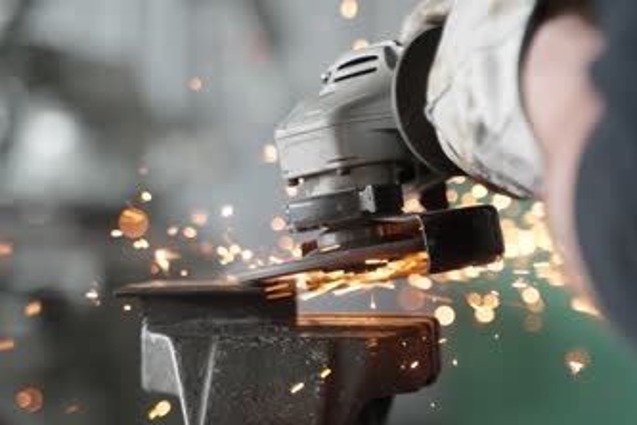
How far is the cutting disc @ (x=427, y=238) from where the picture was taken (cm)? Around 71 cm.
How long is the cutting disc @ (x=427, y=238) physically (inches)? Around 5 in.
